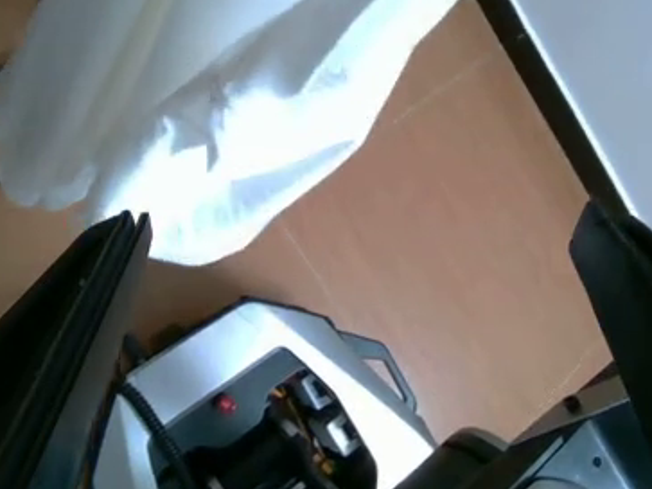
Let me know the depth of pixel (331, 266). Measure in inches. Roughly 52.5 in from the viewpoint.
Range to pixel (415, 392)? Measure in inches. Roughly 54.4 in.
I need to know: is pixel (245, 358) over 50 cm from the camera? Yes.
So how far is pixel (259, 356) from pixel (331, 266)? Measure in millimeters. I get 405 mm.
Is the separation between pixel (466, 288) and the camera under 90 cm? No.
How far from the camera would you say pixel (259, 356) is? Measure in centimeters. Roughly 97.2 cm from the viewpoint.
